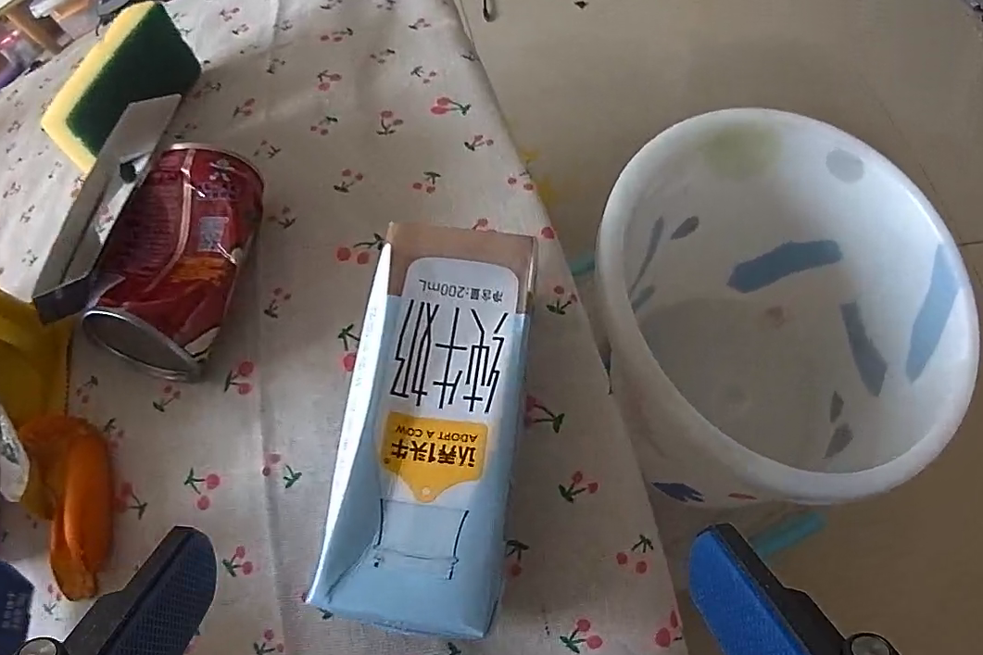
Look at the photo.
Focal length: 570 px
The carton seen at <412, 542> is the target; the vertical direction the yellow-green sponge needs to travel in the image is down.
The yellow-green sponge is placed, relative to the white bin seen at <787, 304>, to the left in this shot.
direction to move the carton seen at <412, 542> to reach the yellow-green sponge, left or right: left
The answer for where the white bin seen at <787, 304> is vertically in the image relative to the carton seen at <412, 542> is up.
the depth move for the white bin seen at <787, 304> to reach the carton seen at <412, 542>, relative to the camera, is closer
